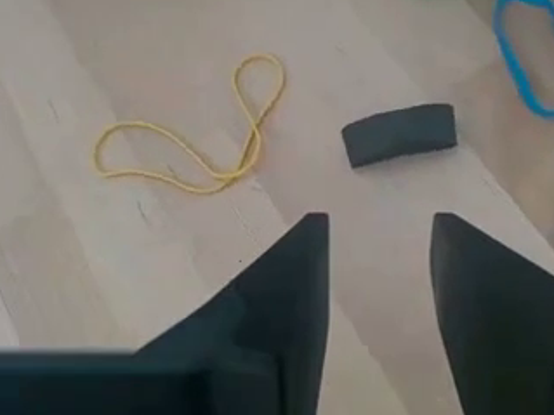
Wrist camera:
approx. length of the black block - 5.1cm
the black block camera depth - 26.2cm
width (the black block) - 2.2cm
